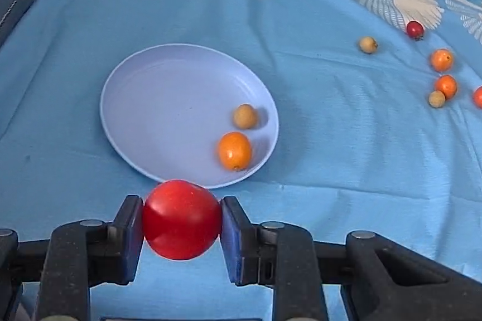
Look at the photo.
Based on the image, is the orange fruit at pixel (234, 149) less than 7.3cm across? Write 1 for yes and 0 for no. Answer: 1
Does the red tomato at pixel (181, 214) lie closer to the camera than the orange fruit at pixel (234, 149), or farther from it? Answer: closer
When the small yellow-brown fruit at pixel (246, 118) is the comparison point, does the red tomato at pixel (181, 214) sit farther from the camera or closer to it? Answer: closer
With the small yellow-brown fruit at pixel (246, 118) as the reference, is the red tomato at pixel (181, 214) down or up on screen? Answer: down
